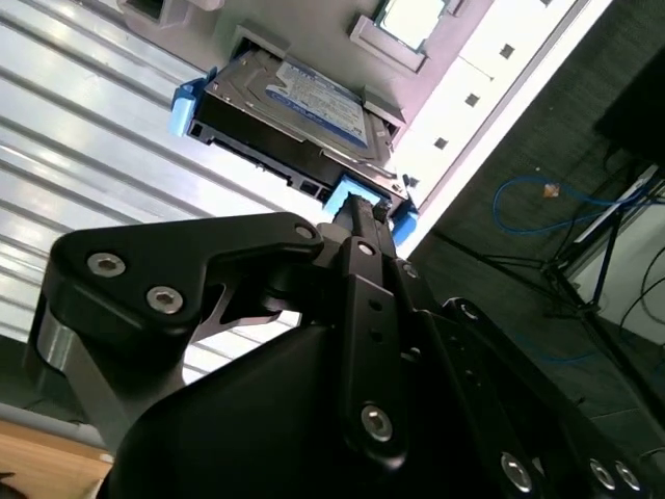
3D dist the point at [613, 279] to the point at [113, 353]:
1505 millimeters.
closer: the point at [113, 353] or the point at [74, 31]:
The point at [113, 353].
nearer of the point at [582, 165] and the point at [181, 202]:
The point at [181, 202].
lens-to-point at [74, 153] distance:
340 millimeters.
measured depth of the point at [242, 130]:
173 millimeters.
